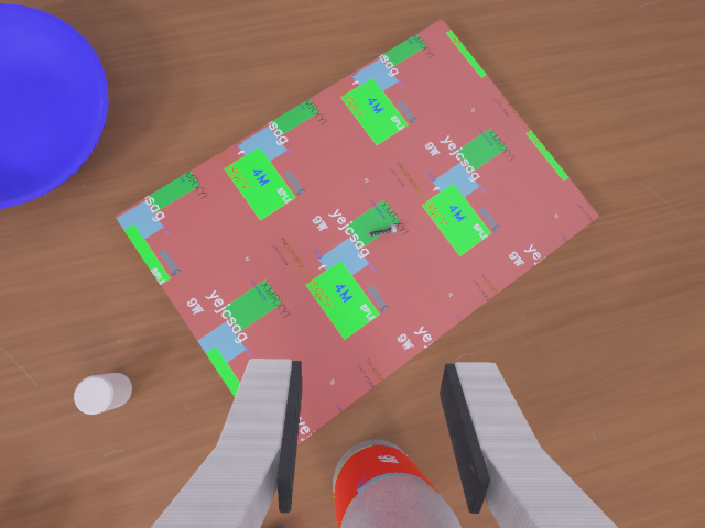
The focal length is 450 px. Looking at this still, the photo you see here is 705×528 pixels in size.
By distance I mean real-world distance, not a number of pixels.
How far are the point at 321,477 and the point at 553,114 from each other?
0.907 feet

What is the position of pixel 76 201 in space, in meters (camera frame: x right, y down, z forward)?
(-0.166, -0.037, 0.270)

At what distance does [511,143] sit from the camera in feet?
0.950

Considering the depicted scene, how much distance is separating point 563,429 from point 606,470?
34mm

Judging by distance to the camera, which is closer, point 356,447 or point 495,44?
point 356,447

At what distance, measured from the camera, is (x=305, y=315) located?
25.9 centimetres

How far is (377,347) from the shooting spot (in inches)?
10.21

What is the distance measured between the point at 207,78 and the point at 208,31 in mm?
34

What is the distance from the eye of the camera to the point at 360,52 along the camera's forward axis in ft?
0.994

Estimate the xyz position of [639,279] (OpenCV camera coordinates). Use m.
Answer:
(0.185, 0.010, 0.289)

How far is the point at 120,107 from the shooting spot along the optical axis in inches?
11.12

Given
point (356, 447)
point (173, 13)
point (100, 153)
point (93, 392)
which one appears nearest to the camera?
point (93, 392)

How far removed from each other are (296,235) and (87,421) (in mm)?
155

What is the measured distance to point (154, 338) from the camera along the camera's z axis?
0.850 feet

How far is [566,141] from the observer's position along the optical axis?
0.303 meters

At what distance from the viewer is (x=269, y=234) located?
26.6 cm

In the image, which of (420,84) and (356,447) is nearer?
(356,447)
